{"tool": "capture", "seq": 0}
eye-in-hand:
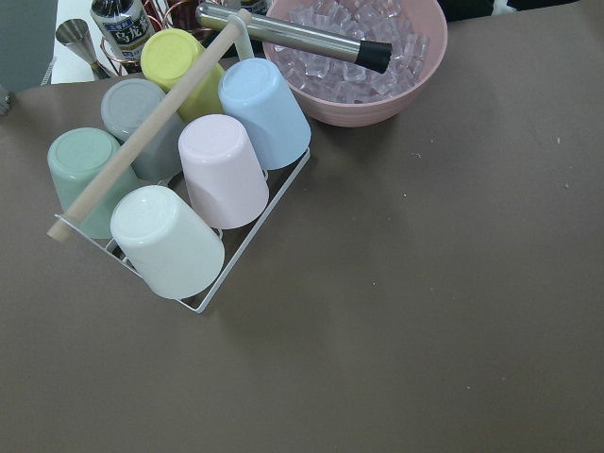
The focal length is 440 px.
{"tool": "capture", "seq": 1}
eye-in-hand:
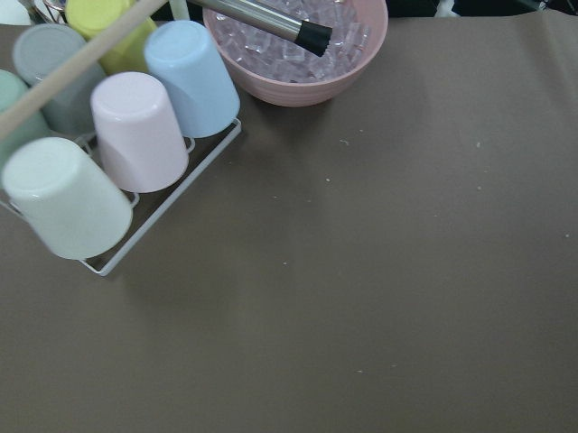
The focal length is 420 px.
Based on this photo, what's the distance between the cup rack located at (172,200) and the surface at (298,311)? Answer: roughly 7.2 inches
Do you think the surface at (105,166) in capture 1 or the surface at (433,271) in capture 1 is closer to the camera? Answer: The closer one is the surface at (105,166) in capture 1.
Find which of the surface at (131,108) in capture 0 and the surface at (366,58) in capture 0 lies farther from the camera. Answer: My answer is the surface at (366,58) in capture 0.
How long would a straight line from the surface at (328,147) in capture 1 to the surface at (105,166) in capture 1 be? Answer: ~9.9 inches
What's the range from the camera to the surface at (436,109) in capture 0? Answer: Maybe 21.3 inches.
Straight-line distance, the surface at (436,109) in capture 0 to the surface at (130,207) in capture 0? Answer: Looks like 15.1 inches.
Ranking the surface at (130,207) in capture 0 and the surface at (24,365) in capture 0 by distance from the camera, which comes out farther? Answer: The surface at (24,365) in capture 0 is deeper.
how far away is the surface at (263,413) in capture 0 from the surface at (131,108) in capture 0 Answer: Estimated: 12.1 inches.
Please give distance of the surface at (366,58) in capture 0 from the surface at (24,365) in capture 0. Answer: Around 19.1 inches.
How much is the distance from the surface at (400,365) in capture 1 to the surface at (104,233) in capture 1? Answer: Roughly 12.1 inches in a straight line.
